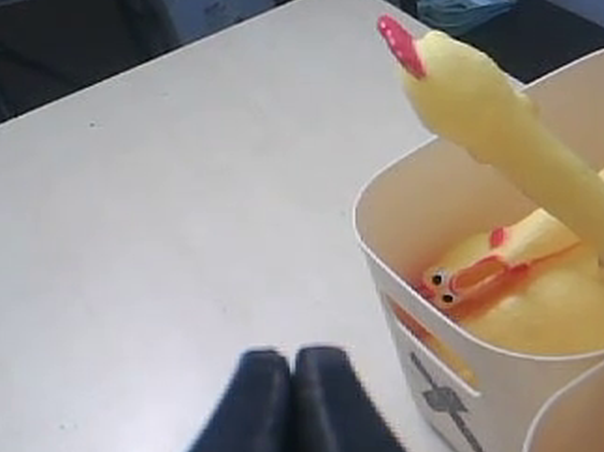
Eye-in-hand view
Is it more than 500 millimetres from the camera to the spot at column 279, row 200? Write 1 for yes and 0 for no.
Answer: 1
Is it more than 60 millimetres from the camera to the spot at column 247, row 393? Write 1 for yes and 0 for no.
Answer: 1
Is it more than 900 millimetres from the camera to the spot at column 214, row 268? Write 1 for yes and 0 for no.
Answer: 0
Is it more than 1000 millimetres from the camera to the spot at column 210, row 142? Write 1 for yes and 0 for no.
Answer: 0
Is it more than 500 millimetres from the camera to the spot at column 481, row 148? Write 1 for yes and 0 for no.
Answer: 0
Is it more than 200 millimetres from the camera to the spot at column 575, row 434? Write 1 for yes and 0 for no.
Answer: 1
